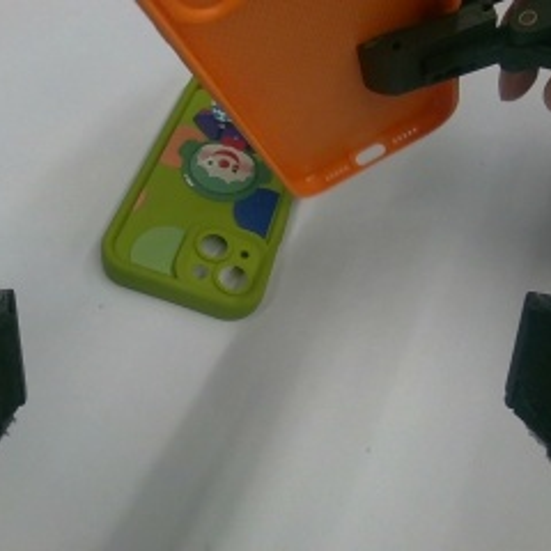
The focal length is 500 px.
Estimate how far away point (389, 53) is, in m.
0.155
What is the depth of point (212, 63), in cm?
14.5
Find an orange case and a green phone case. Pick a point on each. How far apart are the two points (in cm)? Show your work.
Orange case: at (265, 51), depth ~ 14.9 cm
Green phone case: at (193, 233), depth ~ 22.9 cm
Gap across the image ~ 5.4 cm
Depth gap = 22.9 - 14.9 = 8.0 cm
Straight-line distance = sqrt(gap across the image**2 + depth gap**2) = sqrt(5.4**2 + 8.0**2) = 9.7 cm
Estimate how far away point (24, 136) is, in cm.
26.3
